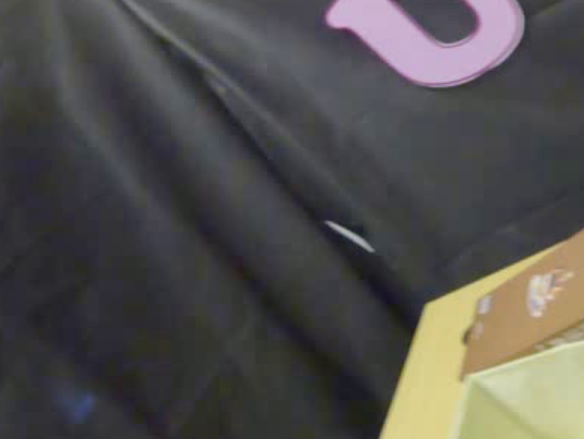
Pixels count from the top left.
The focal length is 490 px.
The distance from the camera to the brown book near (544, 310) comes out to 51.7 cm.
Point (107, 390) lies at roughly 66.5 cm from the camera.
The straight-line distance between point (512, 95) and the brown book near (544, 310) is 50.3 cm.
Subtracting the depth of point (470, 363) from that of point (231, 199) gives 35.8 cm.
